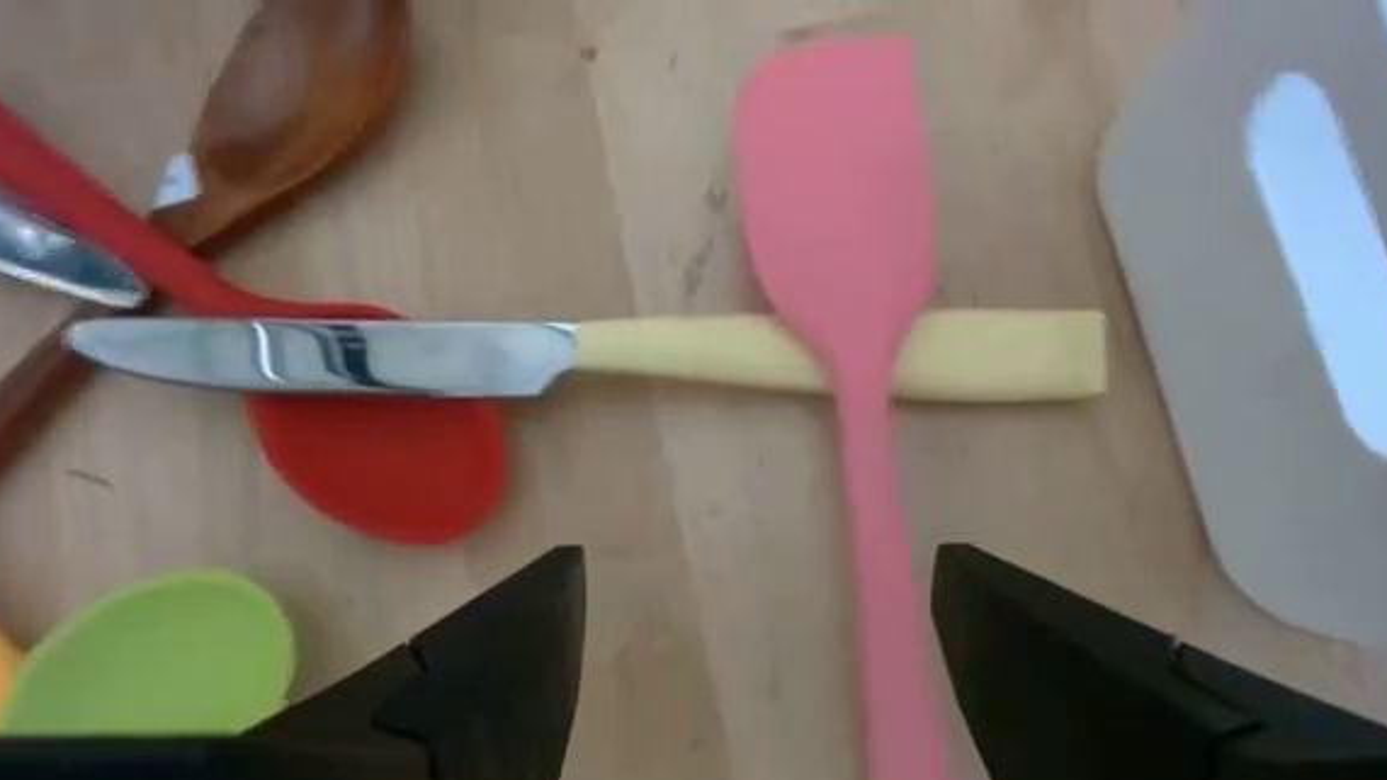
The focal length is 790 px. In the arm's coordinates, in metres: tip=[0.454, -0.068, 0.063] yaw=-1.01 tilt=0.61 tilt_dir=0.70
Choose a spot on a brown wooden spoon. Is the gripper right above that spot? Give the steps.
Brown wooden spoon: pixel (307, 86)
Where the gripper would land: (755, 597)
Gap right in the picture: about -0.105 m
Gap up in the picture: about 0.118 m
Picture right, in the arm's axes = (cos(yaw), sin(yaw)) = (cos(-1.01), sin(-1.01)) = (0.532, -0.847)
Picture up, in the arm's axes = (-sin(yaw), cos(yaw)) = (0.847, 0.532)
Move = gap right * picture right + gap up * picture up = -0.105 * (0.532, -0.847) + 0.118 * (0.847, 0.532) = (0.044, 0.152) m
Target = tip + move = (0.454, -0.068) + (0.044, 0.152) = (0.498, 0.084) m
Distance to move = sqrt(0.044^2 + 0.152^2) = 0.158 m
Lined up (within 0.02 m)? 0.158 >= 0.02, so no
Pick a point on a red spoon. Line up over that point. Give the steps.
Red spoon: pixel (394, 462)
Where the gripper would land: (755, 597)
Gap right in the picture: about -0.077 m
Gap up in the picture: about 0.027 m
Picture right, in the arm's axes = (cos(yaw), sin(yaw)) = (cos(-1.01), sin(-1.01)) = (0.532, -0.847)
Picture up, in the arm's axes = (-sin(yaw), cos(yaw)) = (0.847, 0.532)
Move = gap right * picture right + gap up * picture up = -0.077 * (0.532, -0.847) + 0.027 * (0.847, 0.532) = (-0.018, 0.080) m
Target = tip + move = (0.454, -0.068) + (-0.018, 0.080) = (0.436, 0.012) m
Distance to move = sqrt((-0.018)^2 + 0.080^2) = 0.082 m
Lined up before the move (within 0.02 m)? 0.082 >= 0.02, so no
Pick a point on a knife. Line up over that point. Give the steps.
Knife: pixel (994, 355)
Where the gripper would land: (755, 597)
Gap right in the picture: about 0.052 m
Gap up in the picture: about 0.050 m
Picture right, in the arm's axes = (cos(yaw), sin(yaw)) = (cos(-1.01), sin(-1.01)) = (0.532, -0.847)
Picture up, in the arm's axes = (-sin(yaw), cos(yaw)) = (0.847, 0.532)
Move = gap right * picture right + gap up * picture up = 0.052 * (0.532, -0.847) + 0.050 * (0.847, 0.532) = (0.070, -0.017) m
Target = tip + move = (0.454, -0.068) + (0.070, -0.017) = (0.524, -0.085) m
Distance to move = sqrt(0.070^2 + (-0.017)^2) = 0.072 m
Lined up before the move (within 0.02 m)? 0.072 >= 0.02, so no
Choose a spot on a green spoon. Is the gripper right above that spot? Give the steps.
Green spoon: pixel (168, 664)
Where the gripper would land: (755, 597)
Gap right in the picture: about -0.121 m
Gap up in the picture: about -0.015 m
Picture right, in the arm's axes = (cos(yaw), sin(yaw)) = (cos(-1.01), sin(-1.01)) = (0.532, -0.847)
Picture up, in the arm's axes = (-sin(yaw), cos(yaw)) = (0.847, 0.532)
Move = gap right * picture right + gap up * picture up = -0.121 * (0.532, -0.847) + (-0.015) * (0.847, 0.532) = (-0.077, 0.095) m
Target = tip + move = (0.454, -0.068) + (-0.077, 0.095) = (0.377, 0.027) m
Distance to move = sqrt((-0.077)^2 + 0.095^2) = 0.122 m
Lined up (within 0.02 m)? 0.122 >= 0.02, so no
